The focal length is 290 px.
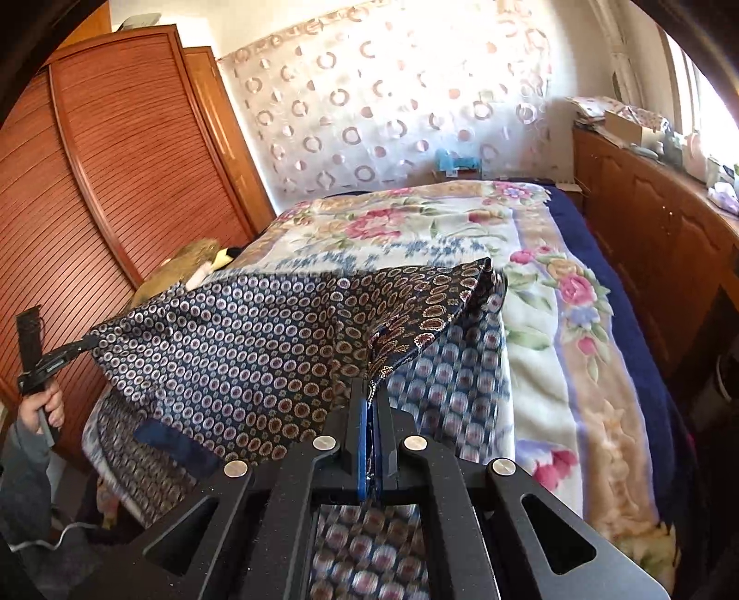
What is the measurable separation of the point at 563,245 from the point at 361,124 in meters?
1.61

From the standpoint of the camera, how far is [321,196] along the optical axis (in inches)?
84.94

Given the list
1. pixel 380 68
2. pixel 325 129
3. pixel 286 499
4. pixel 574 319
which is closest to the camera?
pixel 286 499

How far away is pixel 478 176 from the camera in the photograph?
1.55 metres

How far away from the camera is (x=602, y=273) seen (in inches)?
22.74

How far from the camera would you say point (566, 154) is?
4.357 feet

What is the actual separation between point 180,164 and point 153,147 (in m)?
0.18

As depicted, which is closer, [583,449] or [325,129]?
[583,449]

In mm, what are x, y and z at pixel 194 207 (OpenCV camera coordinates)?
(-805, -493, 1071)

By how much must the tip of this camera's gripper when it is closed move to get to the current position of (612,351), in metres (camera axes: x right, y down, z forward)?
(0.469, 0.034, 0.283)

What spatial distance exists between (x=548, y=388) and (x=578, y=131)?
1.75 metres

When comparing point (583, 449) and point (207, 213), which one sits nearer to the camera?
point (583, 449)

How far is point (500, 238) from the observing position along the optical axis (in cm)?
79.9

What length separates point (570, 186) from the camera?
139.9cm

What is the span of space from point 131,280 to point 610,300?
4.901 feet

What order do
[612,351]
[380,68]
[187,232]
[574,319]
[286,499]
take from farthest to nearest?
[380,68]
[187,232]
[574,319]
[612,351]
[286,499]

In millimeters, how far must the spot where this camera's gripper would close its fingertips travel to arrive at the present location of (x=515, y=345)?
459

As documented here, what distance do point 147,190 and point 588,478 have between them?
151.8 cm

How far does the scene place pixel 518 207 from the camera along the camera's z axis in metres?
0.94

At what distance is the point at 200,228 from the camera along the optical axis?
3.653 ft

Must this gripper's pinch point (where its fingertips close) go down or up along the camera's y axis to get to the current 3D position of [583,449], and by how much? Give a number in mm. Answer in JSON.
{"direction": "down", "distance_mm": 166}

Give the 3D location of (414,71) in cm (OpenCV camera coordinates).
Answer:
(27.1, -155.1, 132.1)

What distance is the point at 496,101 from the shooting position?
4.225 feet

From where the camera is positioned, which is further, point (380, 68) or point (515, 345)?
point (380, 68)

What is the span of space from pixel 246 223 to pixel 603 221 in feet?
6.46

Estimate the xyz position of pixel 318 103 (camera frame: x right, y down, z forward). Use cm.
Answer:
(-37.3, -150.1, 161.0)

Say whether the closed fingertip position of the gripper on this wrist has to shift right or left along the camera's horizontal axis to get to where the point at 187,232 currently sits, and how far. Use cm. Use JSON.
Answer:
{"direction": "left", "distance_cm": 80.8}
